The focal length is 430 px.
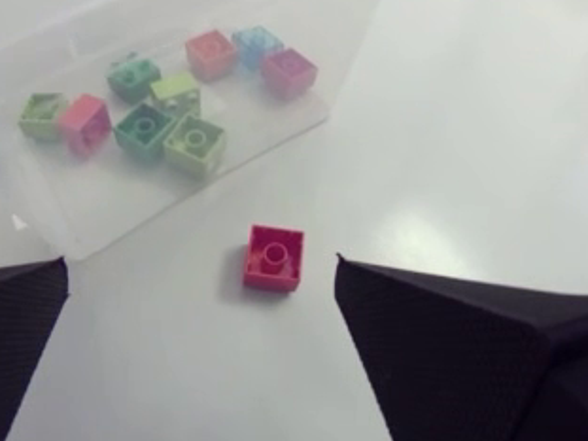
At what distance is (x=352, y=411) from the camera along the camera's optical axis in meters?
0.23

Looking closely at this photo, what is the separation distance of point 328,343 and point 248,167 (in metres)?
0.13

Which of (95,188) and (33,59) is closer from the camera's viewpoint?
(33,59)

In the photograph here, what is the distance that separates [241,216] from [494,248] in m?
0.19

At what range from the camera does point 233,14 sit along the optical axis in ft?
0.51

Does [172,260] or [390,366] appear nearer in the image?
[390,366]

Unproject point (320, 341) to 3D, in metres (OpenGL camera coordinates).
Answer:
(0.018, -0.071, -0.248)

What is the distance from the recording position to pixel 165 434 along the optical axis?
208mm

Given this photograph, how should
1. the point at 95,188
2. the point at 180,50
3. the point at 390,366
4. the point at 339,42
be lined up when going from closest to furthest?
the point at 390,366 → the point at 180,50 → the point at 95,188 → the point at 339,42

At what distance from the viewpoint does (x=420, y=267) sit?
279 millimetres

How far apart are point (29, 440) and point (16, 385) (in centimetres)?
17.4

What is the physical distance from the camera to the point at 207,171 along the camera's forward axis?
266mm

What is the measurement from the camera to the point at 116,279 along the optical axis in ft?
0.80

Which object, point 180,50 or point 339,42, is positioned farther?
point 339,42

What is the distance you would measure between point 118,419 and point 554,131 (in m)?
0.44

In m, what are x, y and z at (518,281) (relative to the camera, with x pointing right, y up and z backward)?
(0.168, -0.049, -0.285)

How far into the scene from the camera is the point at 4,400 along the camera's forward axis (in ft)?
0.21

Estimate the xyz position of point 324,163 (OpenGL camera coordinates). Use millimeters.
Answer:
(22, 40, -308)

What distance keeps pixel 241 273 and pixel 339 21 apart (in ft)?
0.52

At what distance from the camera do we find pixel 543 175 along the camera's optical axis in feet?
1.11

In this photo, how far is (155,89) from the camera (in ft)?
0.53

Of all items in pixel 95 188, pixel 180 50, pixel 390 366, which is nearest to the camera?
pixel 390 366

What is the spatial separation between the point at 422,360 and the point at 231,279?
0.19 m
